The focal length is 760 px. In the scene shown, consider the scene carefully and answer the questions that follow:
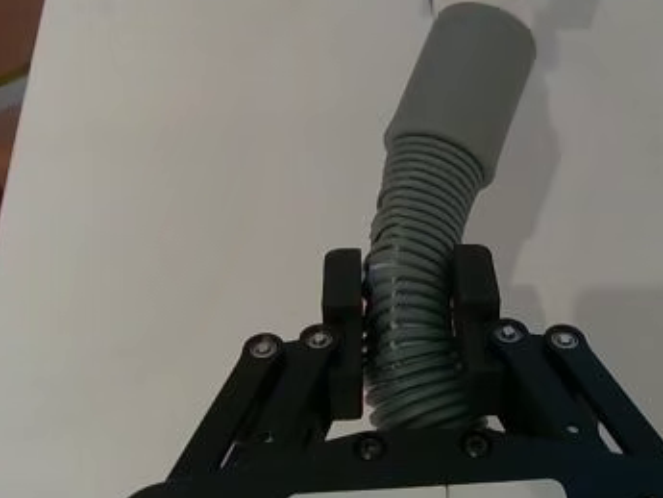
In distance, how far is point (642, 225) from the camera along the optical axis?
26.6 cm

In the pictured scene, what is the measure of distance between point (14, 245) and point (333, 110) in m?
0.118

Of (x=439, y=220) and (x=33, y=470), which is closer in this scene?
(x=439, y=220)

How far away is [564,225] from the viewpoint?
26.9 cm

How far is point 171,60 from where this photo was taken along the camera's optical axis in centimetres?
29.4

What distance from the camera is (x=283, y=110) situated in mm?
281

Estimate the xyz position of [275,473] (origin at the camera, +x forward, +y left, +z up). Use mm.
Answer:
(118, 8, -34)

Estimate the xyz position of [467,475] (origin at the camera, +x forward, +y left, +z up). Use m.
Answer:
(0.116, -0.021, -0.034)

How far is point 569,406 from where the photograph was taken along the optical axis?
13.8 centimetres

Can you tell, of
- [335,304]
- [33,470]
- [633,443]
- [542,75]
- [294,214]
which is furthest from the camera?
[542,75]

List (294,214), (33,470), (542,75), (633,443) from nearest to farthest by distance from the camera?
(633,443)
(33,470)
(294,214)
(542,75)

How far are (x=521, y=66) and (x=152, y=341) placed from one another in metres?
0.131

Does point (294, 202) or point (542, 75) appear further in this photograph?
point (542, 75)

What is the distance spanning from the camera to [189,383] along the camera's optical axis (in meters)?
0.222

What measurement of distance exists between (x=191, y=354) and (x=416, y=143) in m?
0.098

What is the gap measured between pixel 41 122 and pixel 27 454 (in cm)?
12.3

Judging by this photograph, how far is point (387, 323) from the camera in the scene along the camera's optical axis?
0.161 meters

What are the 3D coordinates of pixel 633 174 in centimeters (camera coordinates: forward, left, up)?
(27.7, -11.4, 2.8)

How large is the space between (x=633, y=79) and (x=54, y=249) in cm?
23.0

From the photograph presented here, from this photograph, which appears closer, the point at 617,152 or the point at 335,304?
the point at 335,304

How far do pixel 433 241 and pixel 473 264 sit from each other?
0.034 ft

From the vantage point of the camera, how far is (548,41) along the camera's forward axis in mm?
315

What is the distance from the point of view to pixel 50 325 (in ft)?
0.762
